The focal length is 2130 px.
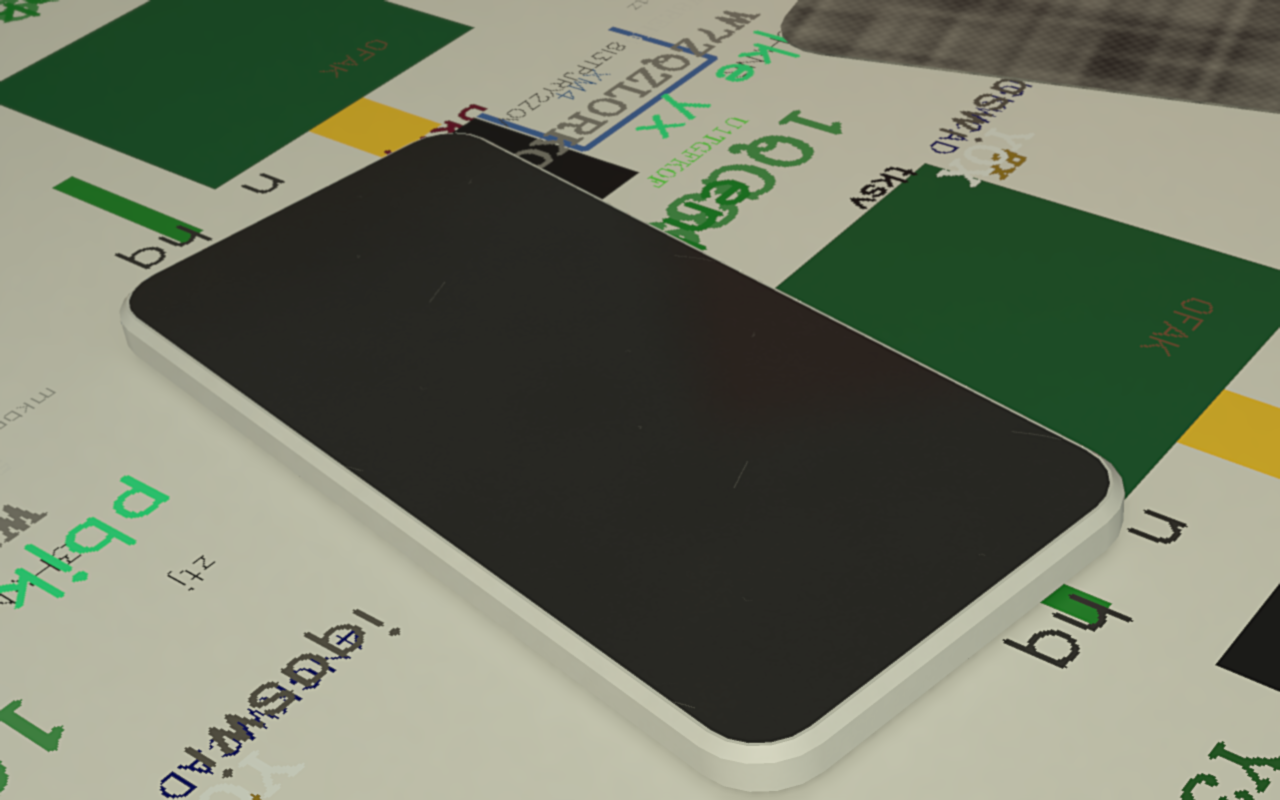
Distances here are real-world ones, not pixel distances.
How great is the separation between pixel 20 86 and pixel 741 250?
16.8 centimetres

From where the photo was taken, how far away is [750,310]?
13.14 inches

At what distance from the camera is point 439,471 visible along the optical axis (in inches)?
12.18

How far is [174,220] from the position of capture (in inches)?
15.33

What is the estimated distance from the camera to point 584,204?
0.36m

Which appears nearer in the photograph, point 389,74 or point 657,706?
point 657,706

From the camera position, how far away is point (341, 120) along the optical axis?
1.356ft

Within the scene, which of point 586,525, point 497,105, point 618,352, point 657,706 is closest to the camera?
point 657,706

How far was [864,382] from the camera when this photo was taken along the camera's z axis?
0.32 m

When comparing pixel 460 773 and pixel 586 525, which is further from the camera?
pixel 586 525

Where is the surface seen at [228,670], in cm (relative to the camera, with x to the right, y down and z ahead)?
(-5.6, 3.7, 29.2)

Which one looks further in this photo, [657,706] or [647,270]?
[647,270]

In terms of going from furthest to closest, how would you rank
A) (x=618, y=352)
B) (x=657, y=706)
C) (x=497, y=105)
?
1. (x=497, y=105)
2. (x=618, y=352)
3. (x=657, y=706)

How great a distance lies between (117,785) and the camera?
10.90 inches

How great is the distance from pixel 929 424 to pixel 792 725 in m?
0.06

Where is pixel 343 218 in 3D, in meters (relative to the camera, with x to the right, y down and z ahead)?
(-0.051, -0.031, 0.368)

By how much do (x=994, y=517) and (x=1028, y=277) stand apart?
0.07 meters

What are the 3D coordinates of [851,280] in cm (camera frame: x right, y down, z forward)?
(3.5, -2.0, 35.2)

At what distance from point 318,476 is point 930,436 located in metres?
0.09

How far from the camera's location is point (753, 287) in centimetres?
33.9

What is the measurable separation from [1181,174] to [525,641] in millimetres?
153

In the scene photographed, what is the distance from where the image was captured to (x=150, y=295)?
355 mm

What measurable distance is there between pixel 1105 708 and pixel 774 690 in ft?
0.14
